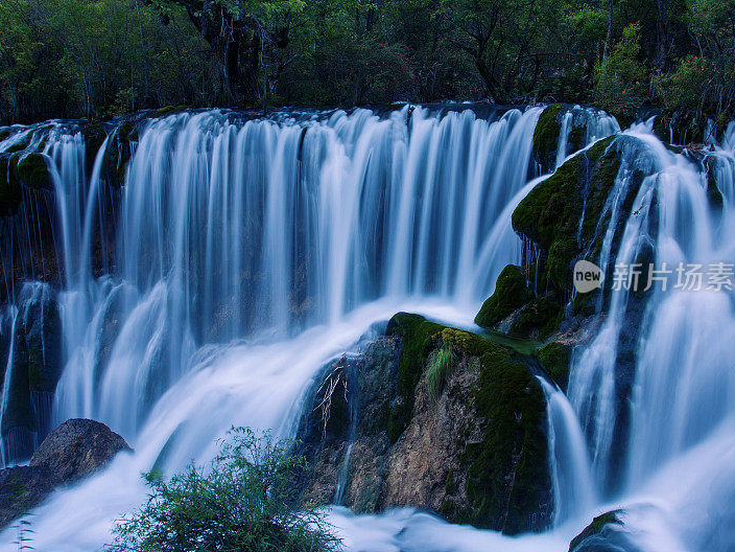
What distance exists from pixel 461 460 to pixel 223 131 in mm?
8155

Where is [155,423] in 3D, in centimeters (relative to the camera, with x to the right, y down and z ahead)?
(-345, 241, 935)

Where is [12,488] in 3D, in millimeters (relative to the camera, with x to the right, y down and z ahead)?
(-4394, 2630, 7169)

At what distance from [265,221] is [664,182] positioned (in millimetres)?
6868

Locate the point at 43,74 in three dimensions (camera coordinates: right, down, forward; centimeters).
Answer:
(-958, -595, 1710)

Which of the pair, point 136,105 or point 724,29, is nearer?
point 724,29

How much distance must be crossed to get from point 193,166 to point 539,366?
26.0 ft

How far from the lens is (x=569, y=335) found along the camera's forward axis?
6.57 meters

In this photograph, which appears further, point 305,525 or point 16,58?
point 16,58

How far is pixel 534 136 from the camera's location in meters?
9.45

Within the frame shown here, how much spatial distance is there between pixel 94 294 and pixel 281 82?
8.48 metres

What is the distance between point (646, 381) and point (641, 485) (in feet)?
3.49

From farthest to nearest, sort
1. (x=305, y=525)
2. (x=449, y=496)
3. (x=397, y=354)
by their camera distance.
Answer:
1. (x=397, y=354)
2. (x=449, y=496)
3. (x=305, y=525)

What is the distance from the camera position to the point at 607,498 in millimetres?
5621

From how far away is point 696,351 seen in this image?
5.87 m

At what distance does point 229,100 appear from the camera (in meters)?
15.5

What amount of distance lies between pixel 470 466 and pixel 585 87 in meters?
12.7

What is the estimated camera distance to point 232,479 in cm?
471

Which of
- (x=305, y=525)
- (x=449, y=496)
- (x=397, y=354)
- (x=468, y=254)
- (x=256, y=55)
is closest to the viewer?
(x=305, y=525)

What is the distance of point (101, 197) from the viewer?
11.4 metres

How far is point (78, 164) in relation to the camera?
1133 centimetres

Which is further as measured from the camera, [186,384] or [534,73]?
[534,73]

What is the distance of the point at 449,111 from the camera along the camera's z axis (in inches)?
423
